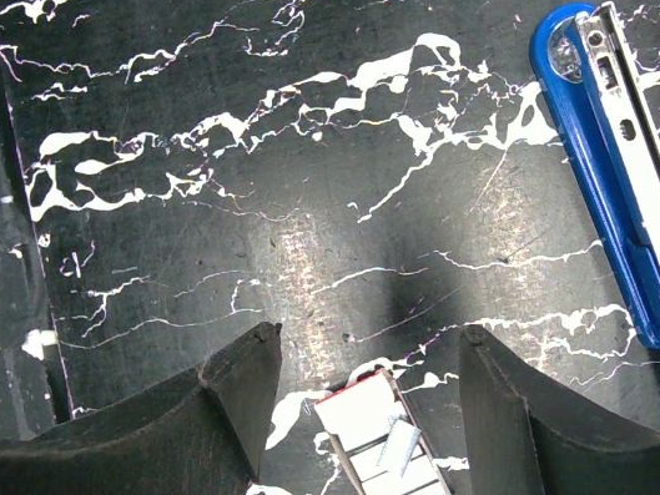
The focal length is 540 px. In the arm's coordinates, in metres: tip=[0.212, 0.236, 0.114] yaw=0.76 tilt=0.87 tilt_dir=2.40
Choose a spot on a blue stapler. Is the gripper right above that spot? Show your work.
Blue stapler: at (578, 52)
Where the gripper would land: (391, 307)
Error right in the picture ≈ 0.077 m
Error up in the picture ≈ 0.103 m
Picture right, in the arm's axes = (cos(yaw), sin(yaw)) = (cos(0.76), sin(0.76)) = (0.725, 0.689)
Picture up, in the arm's axes = (-sin(yaw), cos(yaw)) = (-0.689, 0.725)
Move = error right * picture right + error up * picture up = 0.077 * (0.725, 0.689) + 0.103 * (-0.689, 0.725) = (-0.015, 0.128) m
Goal = tip + move = (0.212, 0.236) + (-0.015, 0.128) = (0.197, 0.364) m
Length of the move = sqrt((-0.015)^2 + 0.128^2) = 0.129 m
Lined up (within 0.02 m)? 0.129 >= 0.02, so no
